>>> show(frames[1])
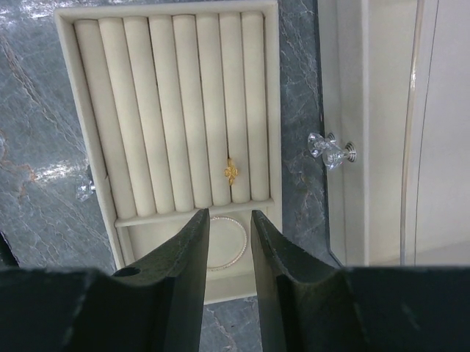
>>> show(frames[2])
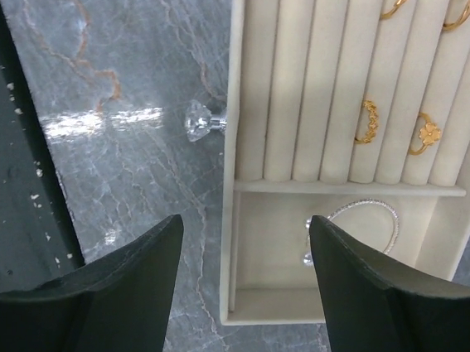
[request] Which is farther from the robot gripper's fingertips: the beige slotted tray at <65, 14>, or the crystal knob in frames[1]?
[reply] The beige slotted tray.
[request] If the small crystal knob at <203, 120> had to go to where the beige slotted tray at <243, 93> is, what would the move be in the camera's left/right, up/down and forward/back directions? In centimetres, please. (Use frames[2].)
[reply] Right 2.1 cm / up 0.9 cm / back 1.9 cm.
